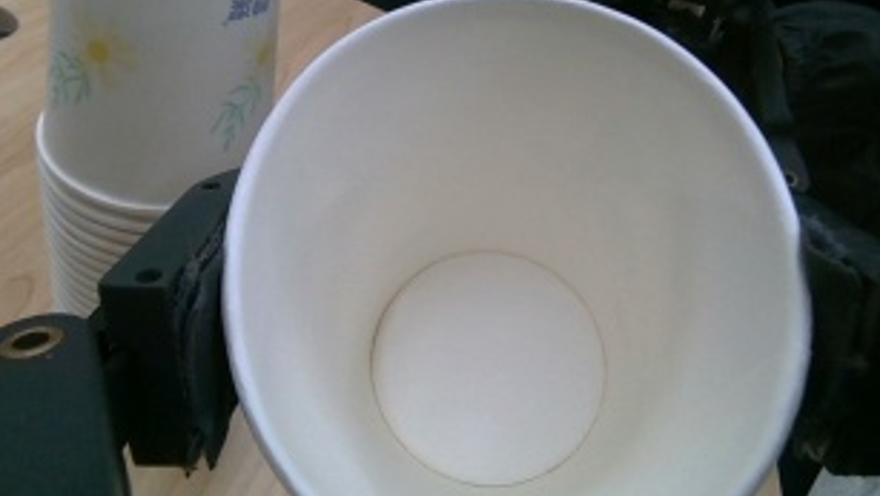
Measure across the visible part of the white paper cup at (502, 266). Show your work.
True size ≈ 6.6 cm
Edge pixels: (227, 266), (798, 266)
Apparent size = 798 - 227 = 571 px
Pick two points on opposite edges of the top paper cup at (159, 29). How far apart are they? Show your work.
True size ≈ 5.5 cm
Edge pixels: (52, 24), (275, 35)
Apparent size = √((275 - 52)² + (35 - 24)²) = 223 px
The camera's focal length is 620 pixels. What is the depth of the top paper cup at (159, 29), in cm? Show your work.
Depth = focal length × true size / apparent size = 620 × 5.5 / 223 = 15.3 cm
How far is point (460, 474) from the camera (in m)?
0.114
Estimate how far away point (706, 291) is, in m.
0.084
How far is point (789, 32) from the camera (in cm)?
26.9
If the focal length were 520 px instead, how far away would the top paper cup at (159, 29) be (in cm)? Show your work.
Depth = focal length × true size / apparent size = 520 × 5.5 / 223 = 12.8 cm
